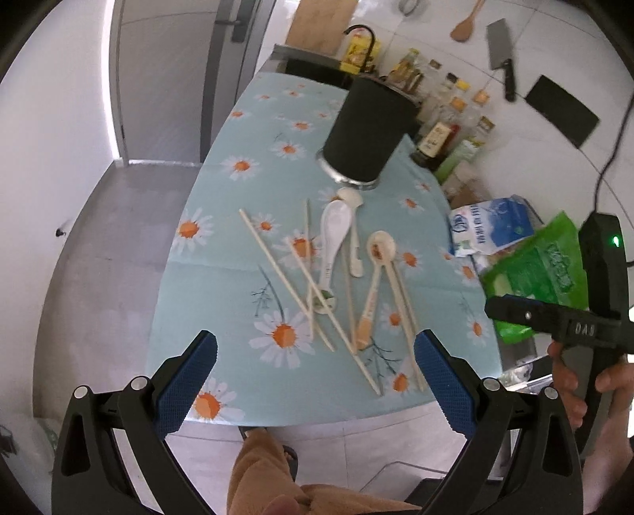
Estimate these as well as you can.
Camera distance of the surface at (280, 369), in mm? The surface at (280, 369) sits about 207mm away.
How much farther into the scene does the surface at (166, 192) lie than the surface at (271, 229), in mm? I'd say 1013mm.
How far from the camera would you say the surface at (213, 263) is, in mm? Close to 238mm.
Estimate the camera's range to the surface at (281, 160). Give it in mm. Estimated at 361mm.
